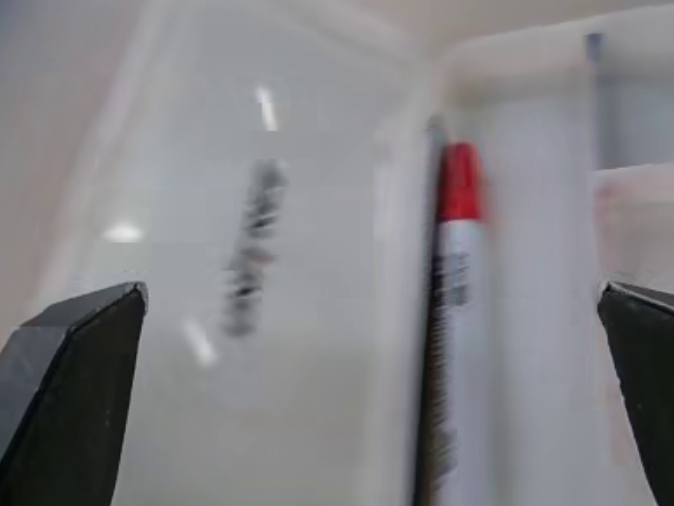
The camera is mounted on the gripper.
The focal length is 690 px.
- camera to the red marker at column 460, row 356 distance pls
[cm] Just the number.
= 18.7
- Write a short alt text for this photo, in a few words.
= Blurry gripper view of pens in pale containers
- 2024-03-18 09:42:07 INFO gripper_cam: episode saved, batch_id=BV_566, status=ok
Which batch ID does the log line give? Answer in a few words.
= BV_566
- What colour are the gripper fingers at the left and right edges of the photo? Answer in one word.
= Black
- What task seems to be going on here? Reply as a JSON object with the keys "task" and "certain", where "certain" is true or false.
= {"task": "moving a gripper over containers, perhaps to pick up or sort pens", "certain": false}
